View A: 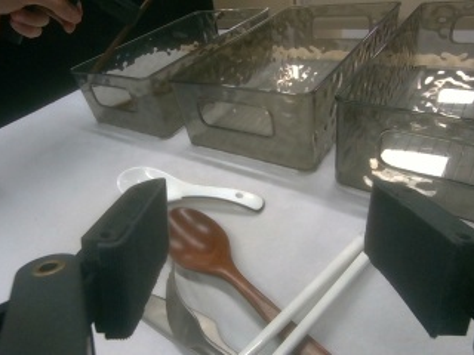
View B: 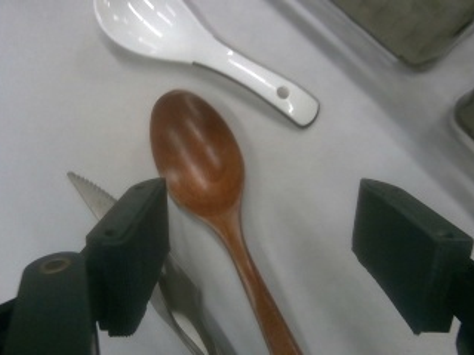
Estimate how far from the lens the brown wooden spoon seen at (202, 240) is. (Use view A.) 226 millimeters
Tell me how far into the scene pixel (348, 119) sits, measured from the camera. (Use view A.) 222 millimeters
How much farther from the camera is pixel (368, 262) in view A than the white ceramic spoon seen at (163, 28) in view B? 30 millimeters
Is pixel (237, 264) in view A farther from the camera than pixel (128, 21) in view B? yes
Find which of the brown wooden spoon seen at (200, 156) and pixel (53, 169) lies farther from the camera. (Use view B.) pixel (53, 169)
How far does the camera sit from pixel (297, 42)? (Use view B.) 176 millimeters
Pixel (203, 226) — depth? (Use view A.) 237 millimeters
